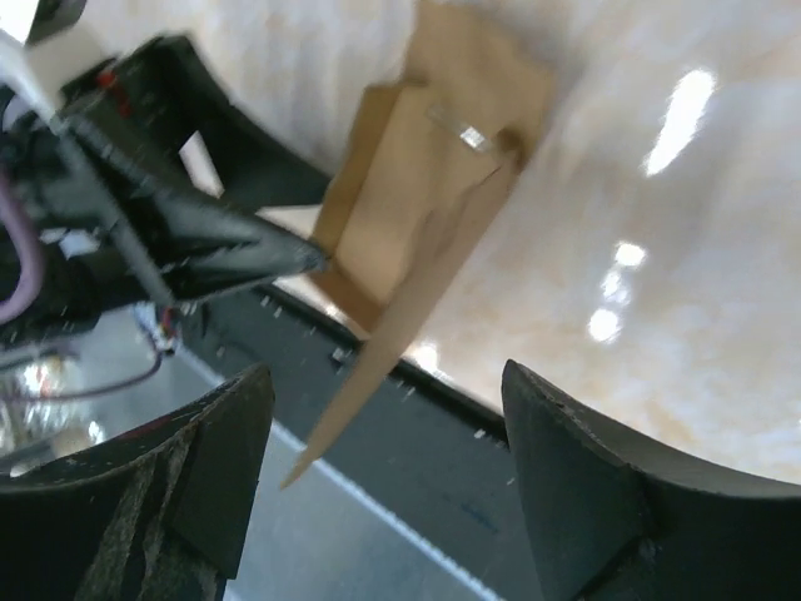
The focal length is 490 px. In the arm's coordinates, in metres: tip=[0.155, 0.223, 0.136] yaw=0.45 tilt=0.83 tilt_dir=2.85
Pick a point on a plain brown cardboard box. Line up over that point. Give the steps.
Plain brown cardboard box: at (413, 200)
Spot straight below the gripper: (551, 276)
Offset right in the image: about -0.082 m
Offset up in the image: about 0.030 m
Image right, in the arm's axes = (cos(yaw), sin(yaw)) = (cos(0.45), sin(0.45)) = (0.900, 0.435)
Image up, in the arm's axes = (-sin(yaw), cos(yaw)) = (-0.435, 0.900)
Move = offset right * image right + offset up * image up = -0.082 * (0.900, 0.435) + 0.030 * (-0.435, 0.900) = (-0.087, -0.009) m
Goal = tip + move = (0.155, 0.223) + (-0.087, -0.009) = (0.068, 0.214) m
Distance to move = sqrt((-0.087)^2 + (-0.009)^2) = 0.087 m
Lined up to begin with (within 0.02 m)? 0.087 >= 0.02, so no
